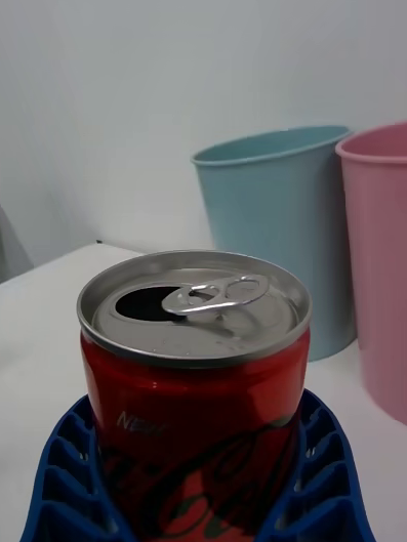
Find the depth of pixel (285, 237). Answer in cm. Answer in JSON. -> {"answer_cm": 37.4}
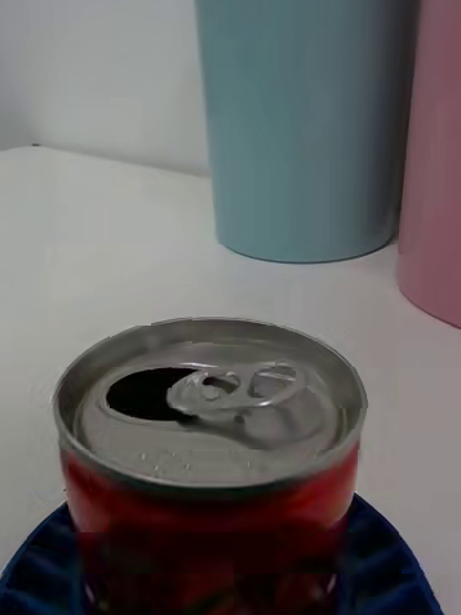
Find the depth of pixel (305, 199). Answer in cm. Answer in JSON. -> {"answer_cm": 35.9}
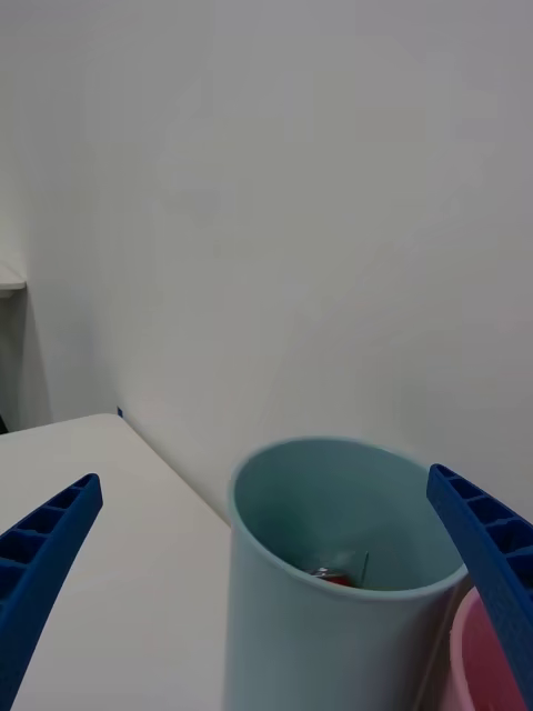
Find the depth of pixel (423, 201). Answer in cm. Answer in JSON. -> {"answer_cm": 31.2}
